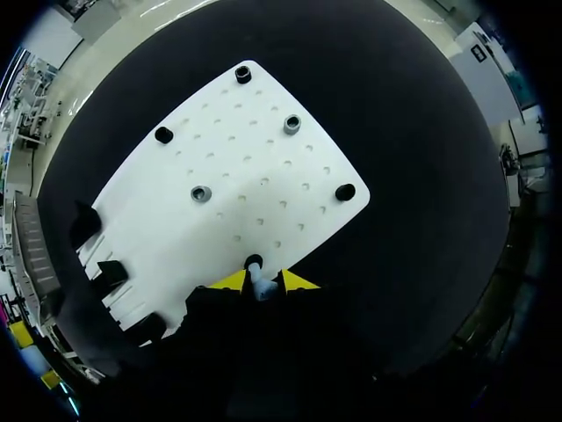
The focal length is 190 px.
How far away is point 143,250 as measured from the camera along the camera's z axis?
0.13 metres

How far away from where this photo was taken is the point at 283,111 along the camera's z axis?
12.8cm

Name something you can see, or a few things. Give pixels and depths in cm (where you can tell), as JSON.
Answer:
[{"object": "board", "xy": [262, 158], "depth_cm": 12.8}, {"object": "pale earbud", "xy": [261, 285]}, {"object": "black socket", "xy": [254, 259], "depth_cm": 12.4}]

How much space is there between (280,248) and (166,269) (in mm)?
95

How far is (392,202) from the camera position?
129 mm

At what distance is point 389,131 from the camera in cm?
13.0

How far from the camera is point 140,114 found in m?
0.14

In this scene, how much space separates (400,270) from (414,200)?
2.51 inches

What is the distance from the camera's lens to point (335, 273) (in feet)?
0.42

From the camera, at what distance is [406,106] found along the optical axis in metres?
0.13

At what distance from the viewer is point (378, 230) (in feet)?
0.42

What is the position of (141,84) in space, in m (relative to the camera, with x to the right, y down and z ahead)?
(-0.143, -0.134, 0.136)

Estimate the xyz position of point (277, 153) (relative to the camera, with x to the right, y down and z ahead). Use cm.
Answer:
(0.5, -3.7, 12.8)

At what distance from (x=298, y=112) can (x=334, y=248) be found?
0.11m
